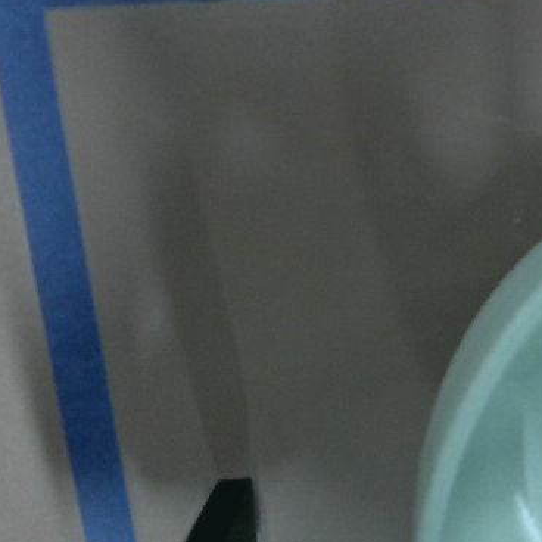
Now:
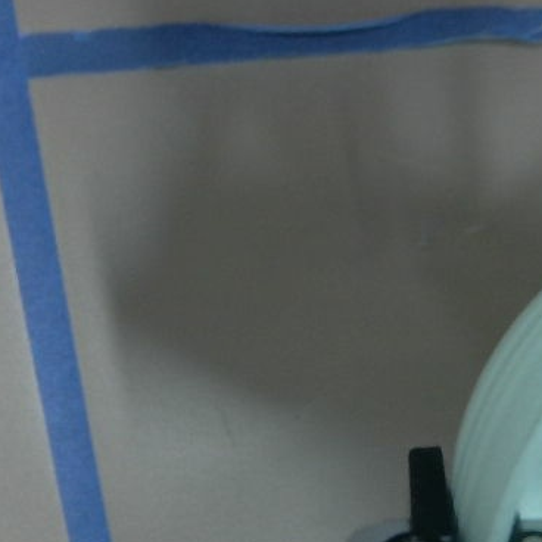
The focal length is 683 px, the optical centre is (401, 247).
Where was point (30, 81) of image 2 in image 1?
[47, 13]
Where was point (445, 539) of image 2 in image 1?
on the gripper
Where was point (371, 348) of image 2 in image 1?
[451, 348]
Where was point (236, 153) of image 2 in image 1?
[296, 108]
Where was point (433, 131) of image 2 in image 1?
[533, 86]
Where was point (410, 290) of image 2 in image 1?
[499, 279]
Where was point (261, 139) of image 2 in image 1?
[326, 90]
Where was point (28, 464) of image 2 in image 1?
[41, 481]
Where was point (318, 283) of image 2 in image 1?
[390, 268]
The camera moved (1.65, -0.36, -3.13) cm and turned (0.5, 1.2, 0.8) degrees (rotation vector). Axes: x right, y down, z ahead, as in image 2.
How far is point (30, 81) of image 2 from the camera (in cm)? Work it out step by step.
Same point in image 1: (47, 13)
Lens distortion: small
With the camera's turn undone = (47, 13) rotated by (-0.5, -1.2, -0.8) degrees = (26, 22)
Shift in y = 22 − 81 = -59 px
Pixels from centre = 22 − 247 = -225 px
Depth = (focal length × move down − pixels from centre × move ahead) ÷ shift = (683 × (-0.36) − (-225) × (-3.13)) ÷ (-59) = (-245.88 − 704.25) ÷ (-59) = -950.13 ÷ (-59) = 16.1 cm
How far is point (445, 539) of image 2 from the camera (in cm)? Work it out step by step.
Same point in image 1: it moves with the camera, so can't triangulate
Estimated depth ≈ 11.9 cm
